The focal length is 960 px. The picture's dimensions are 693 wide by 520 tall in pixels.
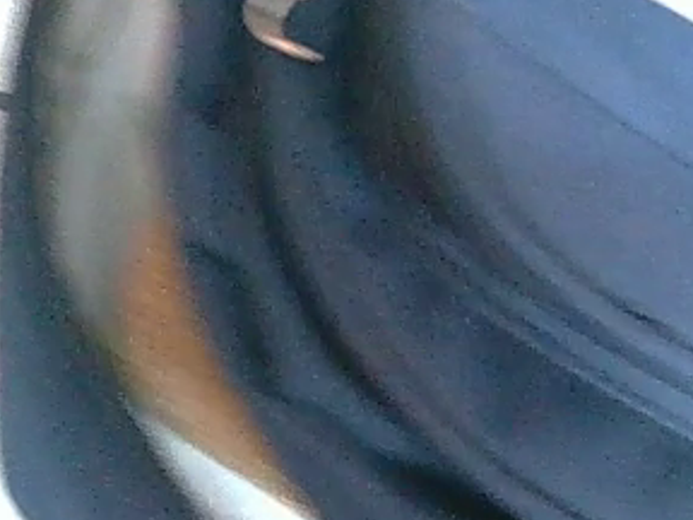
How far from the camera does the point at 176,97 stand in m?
0.162

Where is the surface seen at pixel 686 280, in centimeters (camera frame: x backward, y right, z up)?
(-15.0, 5.5, -0.3)

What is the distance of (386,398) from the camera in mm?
154

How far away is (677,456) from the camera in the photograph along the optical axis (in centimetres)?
15.7

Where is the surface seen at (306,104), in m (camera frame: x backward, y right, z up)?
(-0.156, -0.006, 0.025)

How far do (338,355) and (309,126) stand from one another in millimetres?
37

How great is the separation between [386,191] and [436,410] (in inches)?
1.43

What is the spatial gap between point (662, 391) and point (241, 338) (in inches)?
2.77

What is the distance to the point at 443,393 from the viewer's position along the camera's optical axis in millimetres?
153

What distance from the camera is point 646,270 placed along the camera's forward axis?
14.9 centimetres

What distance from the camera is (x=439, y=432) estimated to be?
0.153 metres

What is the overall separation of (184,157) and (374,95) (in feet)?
0.111

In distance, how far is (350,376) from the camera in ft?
0.509

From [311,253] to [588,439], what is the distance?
55 mm

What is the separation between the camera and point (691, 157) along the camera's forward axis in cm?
15.2

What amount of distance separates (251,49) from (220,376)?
0.054 meters

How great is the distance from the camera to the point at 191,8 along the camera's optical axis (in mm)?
161

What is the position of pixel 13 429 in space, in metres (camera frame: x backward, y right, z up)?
(-0.178, -0.061, -0.031)
